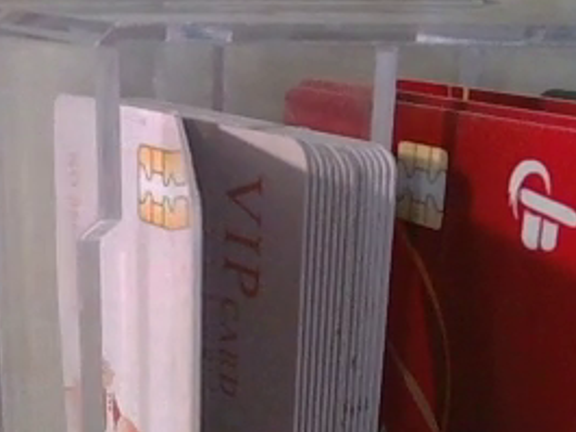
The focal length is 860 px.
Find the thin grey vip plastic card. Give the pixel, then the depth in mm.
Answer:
(251,305), 106 mm

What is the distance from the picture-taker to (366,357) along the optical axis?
0.359 feet

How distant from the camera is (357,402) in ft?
0.363

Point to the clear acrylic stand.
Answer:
(29, 33)

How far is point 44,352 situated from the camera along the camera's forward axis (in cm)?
13.5

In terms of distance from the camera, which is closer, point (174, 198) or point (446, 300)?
point (174, 198)

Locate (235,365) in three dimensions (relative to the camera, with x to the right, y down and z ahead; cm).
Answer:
(-0.7, 1.9, 10.7)

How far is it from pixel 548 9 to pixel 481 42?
0.052 feet

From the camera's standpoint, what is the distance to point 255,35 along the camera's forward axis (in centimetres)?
14.6

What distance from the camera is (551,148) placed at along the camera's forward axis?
10.2 centimetres

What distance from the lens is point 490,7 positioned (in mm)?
163

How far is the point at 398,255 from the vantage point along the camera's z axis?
0.121 metres

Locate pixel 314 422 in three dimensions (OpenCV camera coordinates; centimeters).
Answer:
(0.3, 2.5, 10.7)

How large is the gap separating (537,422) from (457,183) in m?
0.031

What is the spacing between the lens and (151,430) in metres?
0.104

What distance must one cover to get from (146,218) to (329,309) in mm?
25

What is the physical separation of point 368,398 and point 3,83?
0.072m

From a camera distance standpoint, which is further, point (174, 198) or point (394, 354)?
point (394, 354)
